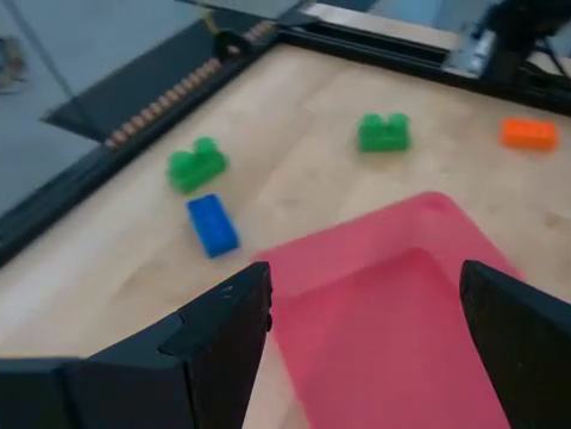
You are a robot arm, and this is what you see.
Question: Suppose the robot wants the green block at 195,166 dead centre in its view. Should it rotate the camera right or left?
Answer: Left

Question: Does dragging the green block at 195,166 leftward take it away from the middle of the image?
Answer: Yes

